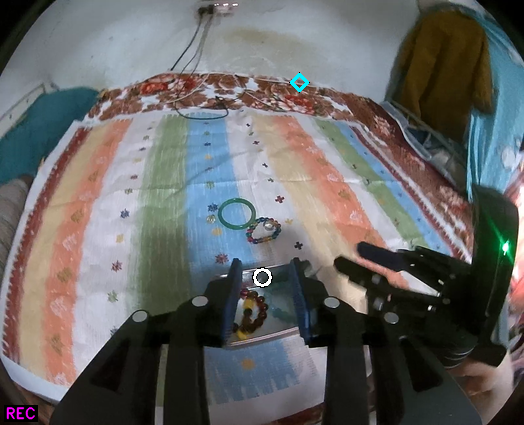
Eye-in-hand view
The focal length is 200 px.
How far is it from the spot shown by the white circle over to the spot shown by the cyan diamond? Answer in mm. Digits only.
1048
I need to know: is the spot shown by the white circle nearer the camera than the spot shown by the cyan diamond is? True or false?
true
